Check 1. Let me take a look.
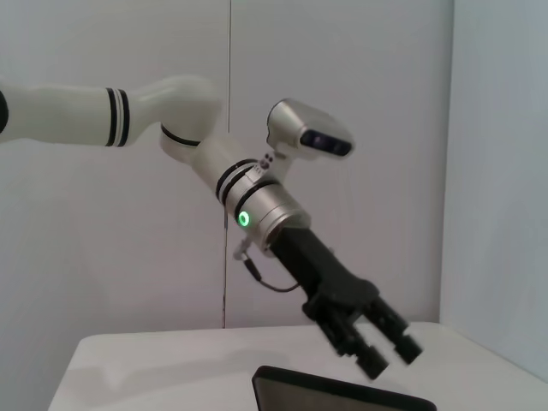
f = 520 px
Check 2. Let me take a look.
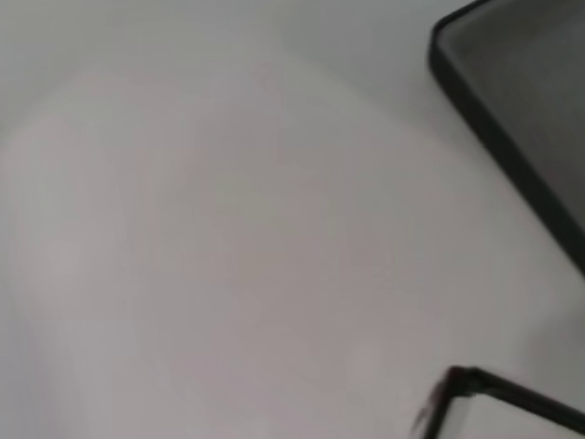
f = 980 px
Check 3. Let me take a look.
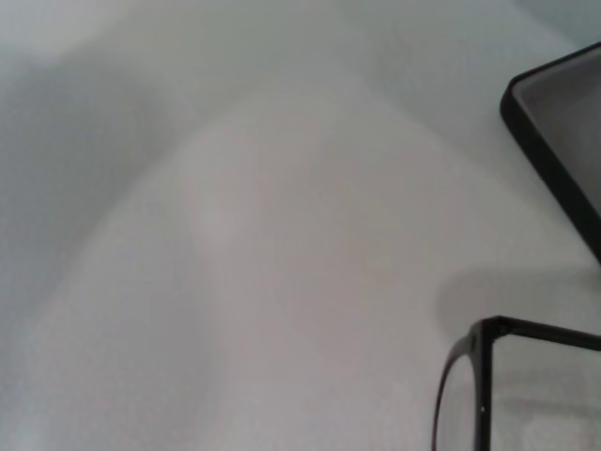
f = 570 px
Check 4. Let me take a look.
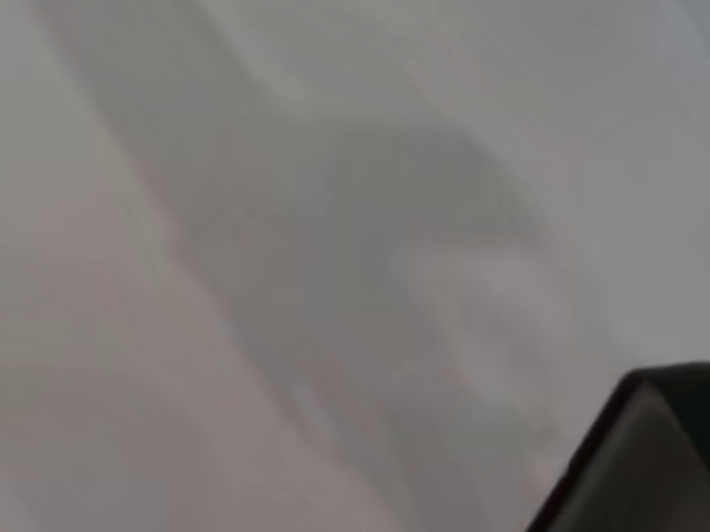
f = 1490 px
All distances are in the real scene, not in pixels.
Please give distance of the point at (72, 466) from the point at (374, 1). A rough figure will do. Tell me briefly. About 0.22 m apart.
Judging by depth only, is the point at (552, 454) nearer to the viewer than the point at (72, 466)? no
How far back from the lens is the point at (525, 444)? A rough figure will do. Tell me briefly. Roughly 0.31 m.
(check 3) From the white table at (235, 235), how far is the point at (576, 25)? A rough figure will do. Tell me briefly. Approximately 0.16 m.
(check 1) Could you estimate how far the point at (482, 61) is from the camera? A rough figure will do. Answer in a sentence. It's 0.75 m away.
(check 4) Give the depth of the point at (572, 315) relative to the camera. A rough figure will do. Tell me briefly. Depth: 0.36 m.
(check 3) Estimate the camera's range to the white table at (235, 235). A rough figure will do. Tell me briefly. Approximately 0.21 m.
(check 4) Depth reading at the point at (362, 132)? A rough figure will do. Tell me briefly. 0.35 m, roughly.
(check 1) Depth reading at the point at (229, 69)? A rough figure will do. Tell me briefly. Around 0.77 m.
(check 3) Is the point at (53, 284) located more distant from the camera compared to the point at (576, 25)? no
